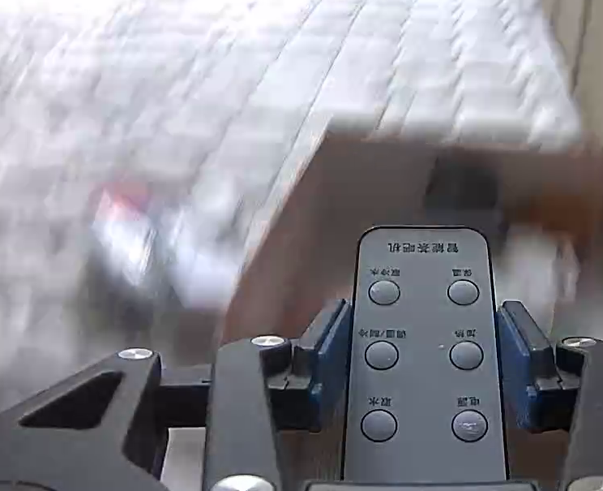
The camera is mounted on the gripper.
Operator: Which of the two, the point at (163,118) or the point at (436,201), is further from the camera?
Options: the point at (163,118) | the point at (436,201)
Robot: the point at (163,118)
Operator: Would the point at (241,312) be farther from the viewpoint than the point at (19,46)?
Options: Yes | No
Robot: No
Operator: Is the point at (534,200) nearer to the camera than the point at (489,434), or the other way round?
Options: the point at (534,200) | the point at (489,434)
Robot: the point at (489,434)
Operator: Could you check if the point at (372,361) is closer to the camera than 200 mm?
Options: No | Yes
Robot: Yes
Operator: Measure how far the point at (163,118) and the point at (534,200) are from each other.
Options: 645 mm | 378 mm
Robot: 378 mm
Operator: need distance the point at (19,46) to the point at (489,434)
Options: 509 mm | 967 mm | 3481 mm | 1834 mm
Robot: 967 mm
